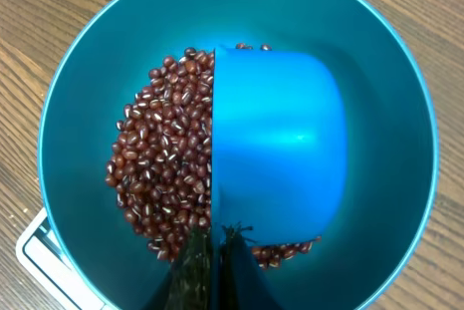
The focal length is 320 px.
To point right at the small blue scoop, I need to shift 1.8 cm to the right and 2.0 cm up.
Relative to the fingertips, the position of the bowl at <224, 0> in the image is higher.
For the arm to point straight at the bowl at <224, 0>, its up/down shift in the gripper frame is 6.2 cm up.
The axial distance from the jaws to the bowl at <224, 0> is 11.1 cm.
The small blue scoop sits 10.5 cm from the camera.
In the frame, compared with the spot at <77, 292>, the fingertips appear higher.
